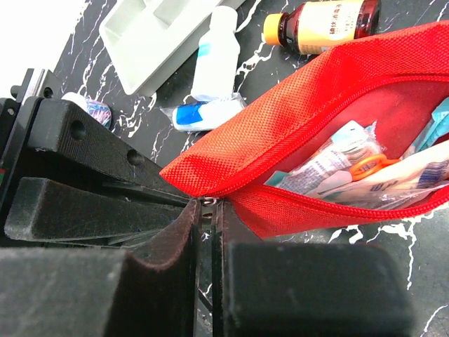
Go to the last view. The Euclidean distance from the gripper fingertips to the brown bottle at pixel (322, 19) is 19.0 centimeters.
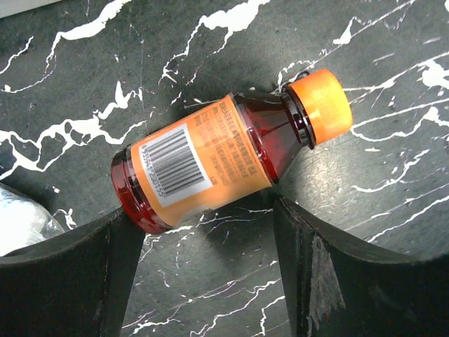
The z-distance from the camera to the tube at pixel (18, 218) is 14.4 centimeters.
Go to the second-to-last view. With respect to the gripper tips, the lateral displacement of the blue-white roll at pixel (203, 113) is 1.2 centimeters left.
